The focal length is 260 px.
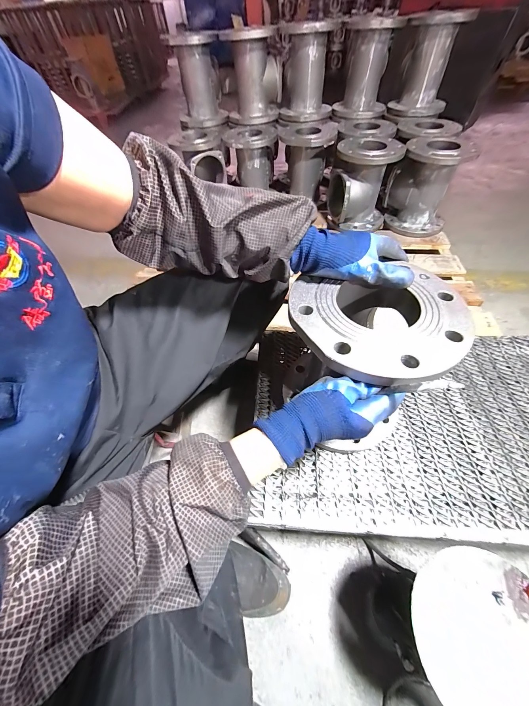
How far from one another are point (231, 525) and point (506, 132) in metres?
2.824

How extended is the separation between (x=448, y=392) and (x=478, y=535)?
0.781 ft

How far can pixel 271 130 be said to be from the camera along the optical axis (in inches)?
40.15

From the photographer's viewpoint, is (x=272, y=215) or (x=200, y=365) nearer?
(x=272, y=215)

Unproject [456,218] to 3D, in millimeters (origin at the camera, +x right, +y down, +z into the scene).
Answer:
(916, -639, 1237)

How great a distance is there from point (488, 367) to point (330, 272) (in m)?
0.457

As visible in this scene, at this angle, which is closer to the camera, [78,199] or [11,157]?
[11,157]

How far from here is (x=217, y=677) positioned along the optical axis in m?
0.198

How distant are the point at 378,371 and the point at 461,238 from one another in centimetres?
131.9

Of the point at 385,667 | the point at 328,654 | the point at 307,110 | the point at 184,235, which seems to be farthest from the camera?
the point at 307,110

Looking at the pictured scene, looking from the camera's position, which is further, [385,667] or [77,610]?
[385,667]

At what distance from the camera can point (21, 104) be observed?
0.524 ft

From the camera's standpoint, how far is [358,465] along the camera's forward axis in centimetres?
44.3

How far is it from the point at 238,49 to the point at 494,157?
167.7 centimetres

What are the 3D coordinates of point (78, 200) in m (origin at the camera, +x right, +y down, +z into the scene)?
(-0.156, -0.128, 0.218)

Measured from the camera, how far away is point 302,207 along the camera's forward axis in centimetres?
30.9

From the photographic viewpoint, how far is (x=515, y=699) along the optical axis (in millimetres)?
265

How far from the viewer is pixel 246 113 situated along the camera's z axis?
42.03 inches

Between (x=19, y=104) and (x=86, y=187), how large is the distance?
55 millimetres

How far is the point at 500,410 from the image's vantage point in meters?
0.484

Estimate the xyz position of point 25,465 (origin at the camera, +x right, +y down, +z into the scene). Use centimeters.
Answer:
(-17.4, 8.2, 18.8)

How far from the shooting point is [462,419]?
480 millimetres

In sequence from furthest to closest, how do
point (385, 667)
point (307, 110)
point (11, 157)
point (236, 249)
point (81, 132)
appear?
point (307, 110), point (385, 667), point (236, 249), point (81, 132), point (11, 157)
